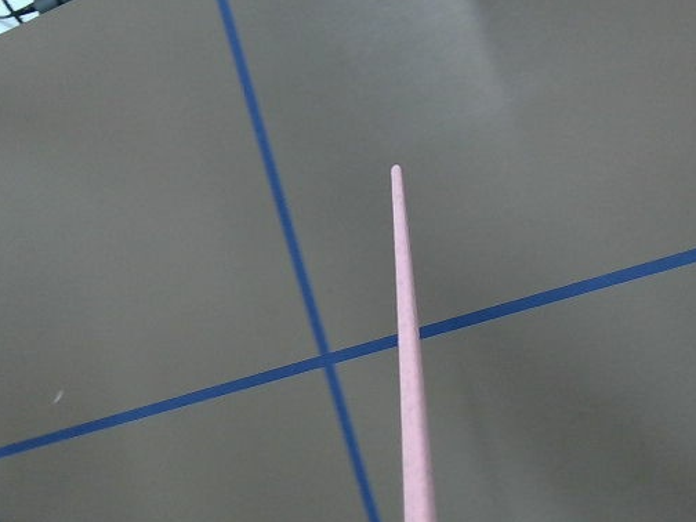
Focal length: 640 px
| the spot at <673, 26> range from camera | 481 millimetres |
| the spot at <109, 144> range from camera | 611 millimetres |
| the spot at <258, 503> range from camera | 577 millimetres |
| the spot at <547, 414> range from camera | 510 millimetres |
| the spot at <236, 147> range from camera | 577 millimetres |
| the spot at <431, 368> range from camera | 534 millimetres |
